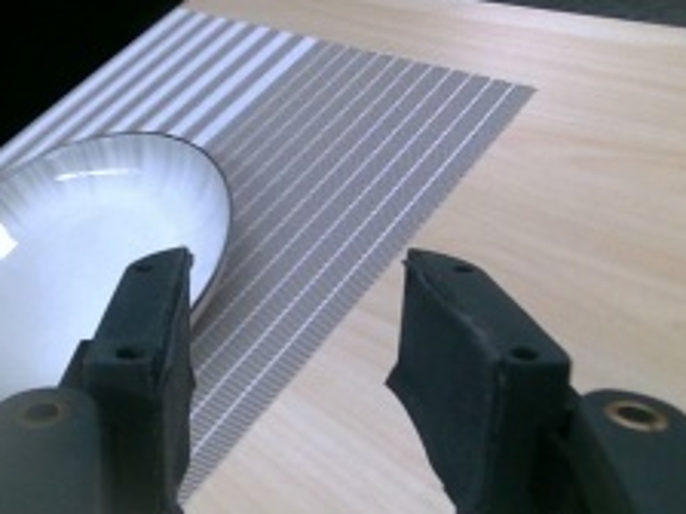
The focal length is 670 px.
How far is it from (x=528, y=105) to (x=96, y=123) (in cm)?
27.5

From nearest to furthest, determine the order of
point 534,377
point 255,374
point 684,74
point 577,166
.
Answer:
point 534,377
point 255,374
point 577,166
point 684,74

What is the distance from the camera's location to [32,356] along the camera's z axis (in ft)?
1.03

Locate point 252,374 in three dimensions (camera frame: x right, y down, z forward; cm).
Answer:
(-4.0, 5.1, 28.7)

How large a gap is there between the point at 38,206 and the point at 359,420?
0.24 meters

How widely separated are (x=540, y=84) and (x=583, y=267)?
0.415 feet

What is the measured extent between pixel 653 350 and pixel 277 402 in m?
0.14

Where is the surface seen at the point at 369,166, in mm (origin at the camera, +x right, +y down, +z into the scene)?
(12, -48, 358)

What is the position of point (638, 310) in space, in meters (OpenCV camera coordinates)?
(0.112, 0.021, 0.276)

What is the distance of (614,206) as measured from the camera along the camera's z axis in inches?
12.26

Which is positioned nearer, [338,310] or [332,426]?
[332,426]

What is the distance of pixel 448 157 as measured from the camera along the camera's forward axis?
35.1 centimetres

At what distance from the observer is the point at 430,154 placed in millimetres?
355

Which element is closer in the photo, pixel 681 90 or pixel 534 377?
pixel 534 377

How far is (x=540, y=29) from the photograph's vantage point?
0.41 meters

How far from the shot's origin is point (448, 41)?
41.7cm

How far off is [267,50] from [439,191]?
0.19m

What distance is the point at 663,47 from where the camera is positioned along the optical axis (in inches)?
14.73

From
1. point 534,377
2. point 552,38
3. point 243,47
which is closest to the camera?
point 534,377

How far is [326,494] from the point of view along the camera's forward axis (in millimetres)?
247

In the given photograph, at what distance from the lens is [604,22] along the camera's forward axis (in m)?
0.40

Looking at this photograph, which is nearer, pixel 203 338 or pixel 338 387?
pixel 338 387

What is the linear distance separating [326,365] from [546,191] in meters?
0.13
